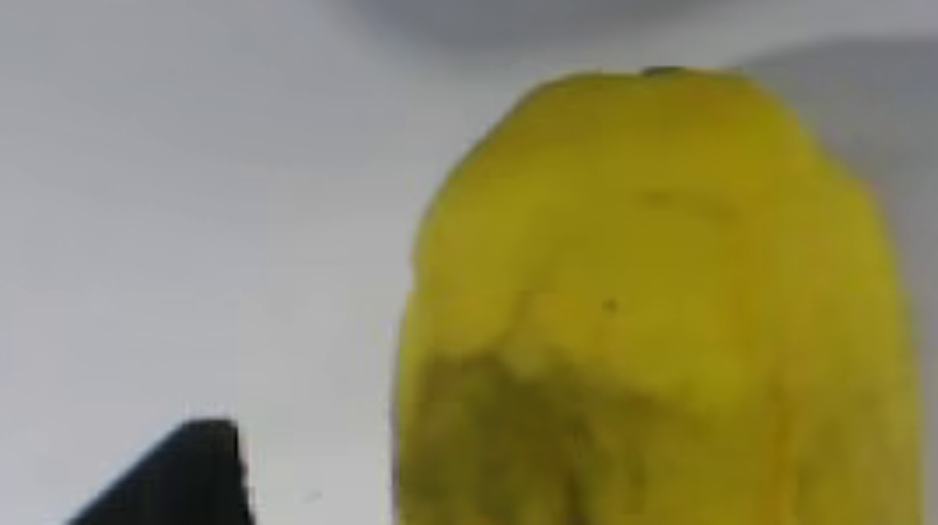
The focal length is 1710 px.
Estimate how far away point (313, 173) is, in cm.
17.4
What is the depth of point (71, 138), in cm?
17.6
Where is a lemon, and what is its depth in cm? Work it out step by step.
Pixel: (659, 390)
Endpoints: (397, 493), (918, 493)
Size in pixels = 918 - 397 = 521 px
Real size ≈ 4.3 cm
Depth = focal length × real size / size in pixels = 1710 × 4.3 / 521 = 14.1 cm
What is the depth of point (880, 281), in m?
0.146
